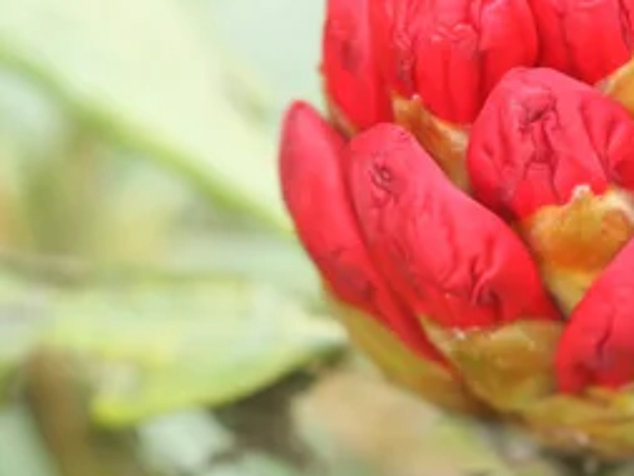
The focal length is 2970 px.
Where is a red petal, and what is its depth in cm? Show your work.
Position in the image: (337, 224)
Opposite edges: (286, 111), (429, 359)
Size in pixels = sqrt((429 - 286)^2 + (359 - 111)^2) = 286 px
Physical size ≈ 2.9 cm
Depth = focal length * physical size / size in pixels = 2970 * 2.9 / 286 = 30.1 cm
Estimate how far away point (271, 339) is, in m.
0.332
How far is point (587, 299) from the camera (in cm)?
28.6
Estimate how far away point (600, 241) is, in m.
0.288
